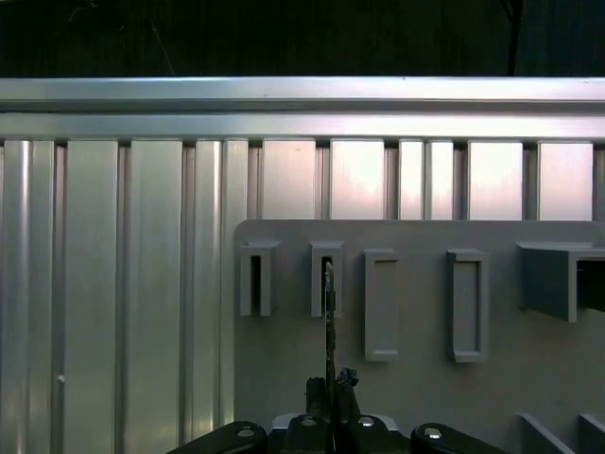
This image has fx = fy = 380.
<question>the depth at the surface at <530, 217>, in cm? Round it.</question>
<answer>21 cm</answer>
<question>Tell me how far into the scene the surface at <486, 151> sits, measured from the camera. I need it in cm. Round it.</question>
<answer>21 cm</answer>
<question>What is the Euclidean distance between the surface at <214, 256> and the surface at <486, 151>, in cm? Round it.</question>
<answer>17 cm</answer>
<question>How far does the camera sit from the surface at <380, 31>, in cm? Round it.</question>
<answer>101 cm</answer>
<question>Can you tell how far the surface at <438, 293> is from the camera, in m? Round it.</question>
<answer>0.21 m</answer>
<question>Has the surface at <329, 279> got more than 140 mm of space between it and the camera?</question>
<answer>yes</answer>
